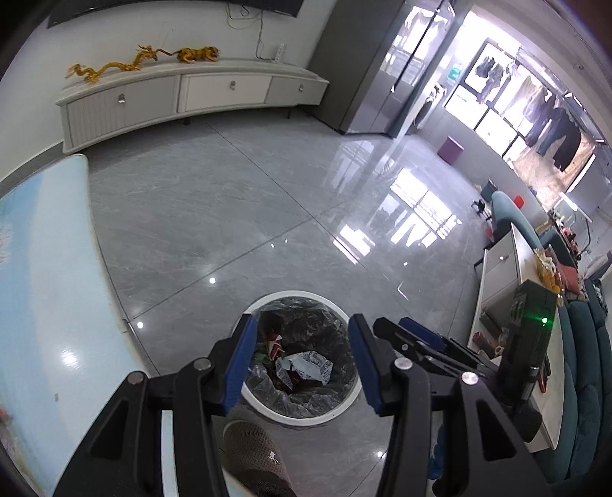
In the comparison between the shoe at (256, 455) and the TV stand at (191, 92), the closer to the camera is the shoe.
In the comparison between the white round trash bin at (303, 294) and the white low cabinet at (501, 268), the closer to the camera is the white round trash bin.
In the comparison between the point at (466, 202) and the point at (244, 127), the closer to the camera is the point at (244, 127).
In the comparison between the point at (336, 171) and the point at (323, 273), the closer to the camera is the point at (323, 273).
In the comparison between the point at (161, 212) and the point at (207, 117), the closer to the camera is the point at (161, 212).
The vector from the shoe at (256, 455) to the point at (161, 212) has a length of 82 centimetres.
